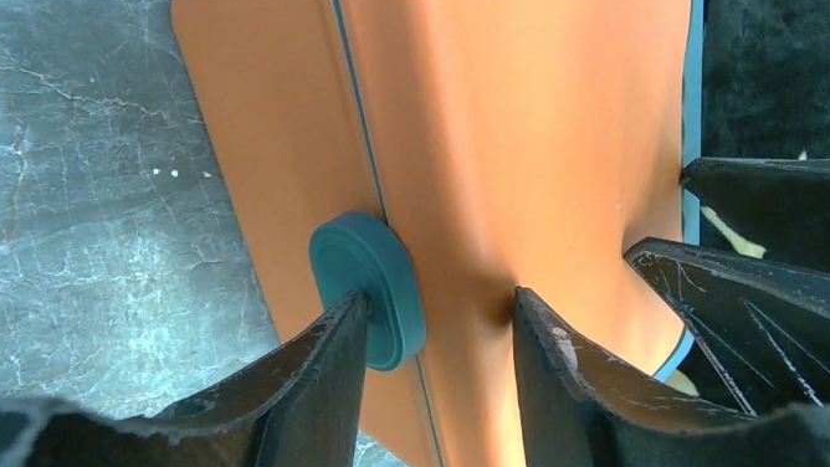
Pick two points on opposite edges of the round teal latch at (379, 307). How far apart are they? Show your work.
True size ≈ 4.4 cm
Edge pixels: (335, 219), (406, 360)
Size in pixels = sqrt((406 - 335)^2 + (360 - 219)^2) = 158 px
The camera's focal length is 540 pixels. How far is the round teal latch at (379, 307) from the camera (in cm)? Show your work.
Distance from the camera = focal length * true size / size in pixels = 540 * 4.4 / 158 = 15.0 cm
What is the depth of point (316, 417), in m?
0.087
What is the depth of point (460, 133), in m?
0.126
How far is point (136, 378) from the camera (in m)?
0.230
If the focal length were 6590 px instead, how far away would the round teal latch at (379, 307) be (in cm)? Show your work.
Distance from the camera = focal length * true size / size in pixels = 6590 * 4.4 / 158 = 183.5 cm
